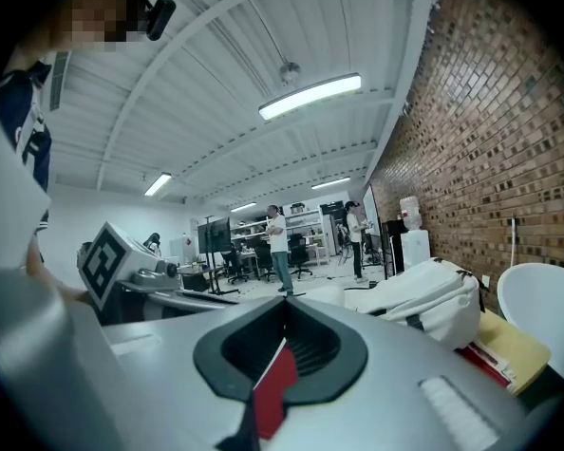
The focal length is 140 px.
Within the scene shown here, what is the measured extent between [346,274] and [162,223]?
5.07 meters

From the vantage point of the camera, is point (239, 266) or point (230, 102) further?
point (239, 266)

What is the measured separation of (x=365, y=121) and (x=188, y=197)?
529.6 cm

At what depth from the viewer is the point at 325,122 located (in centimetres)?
214.4

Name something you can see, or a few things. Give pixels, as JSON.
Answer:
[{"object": "backpack", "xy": [425, 291]}]

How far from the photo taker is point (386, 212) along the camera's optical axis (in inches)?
115.37

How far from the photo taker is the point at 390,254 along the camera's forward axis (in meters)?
2.00

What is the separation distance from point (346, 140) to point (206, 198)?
4.54 metres

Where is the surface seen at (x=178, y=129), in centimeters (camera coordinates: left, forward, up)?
(159.4, 169.1, 147.5)

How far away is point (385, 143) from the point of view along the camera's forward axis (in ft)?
6.97

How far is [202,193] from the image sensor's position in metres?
4.25

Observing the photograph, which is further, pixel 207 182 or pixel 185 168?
pixel 207 182

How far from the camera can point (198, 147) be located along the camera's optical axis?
7.365 ft

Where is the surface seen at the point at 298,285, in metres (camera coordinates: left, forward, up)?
(-0.361, 2.980, -1.314)

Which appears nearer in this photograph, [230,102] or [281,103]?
[281,103]

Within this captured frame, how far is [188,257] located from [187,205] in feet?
6.05

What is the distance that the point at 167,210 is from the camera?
144.49 inches

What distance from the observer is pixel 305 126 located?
221.9 cm
